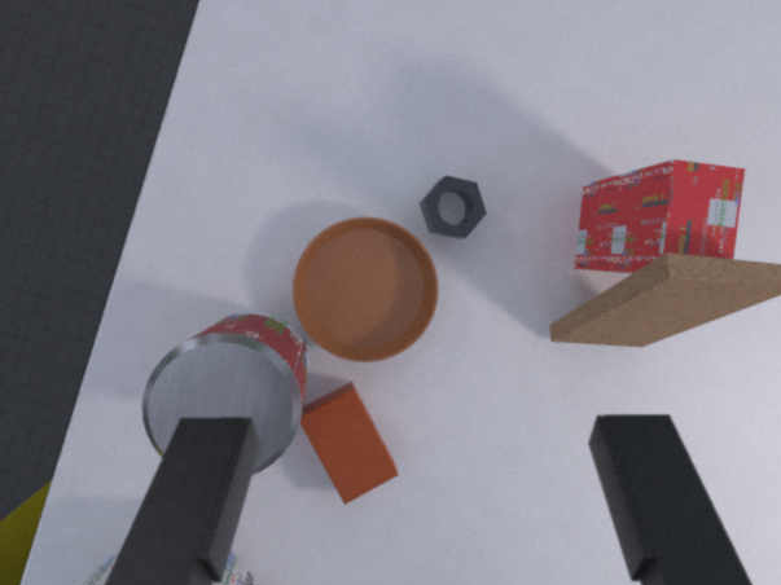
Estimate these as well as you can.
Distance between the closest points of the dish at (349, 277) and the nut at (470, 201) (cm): 1.2
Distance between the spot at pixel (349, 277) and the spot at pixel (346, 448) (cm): 11.6
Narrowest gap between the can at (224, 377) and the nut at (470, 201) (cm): 11.5
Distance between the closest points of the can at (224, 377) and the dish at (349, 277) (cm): 0.6
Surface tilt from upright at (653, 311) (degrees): 23
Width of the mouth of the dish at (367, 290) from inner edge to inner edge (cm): 9.4
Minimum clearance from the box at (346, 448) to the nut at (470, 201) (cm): 11.9
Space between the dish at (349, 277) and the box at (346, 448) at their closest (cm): 1.8
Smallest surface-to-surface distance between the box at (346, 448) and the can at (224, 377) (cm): 0.7
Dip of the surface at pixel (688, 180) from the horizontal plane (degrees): 0
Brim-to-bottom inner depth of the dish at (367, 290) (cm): 1.7
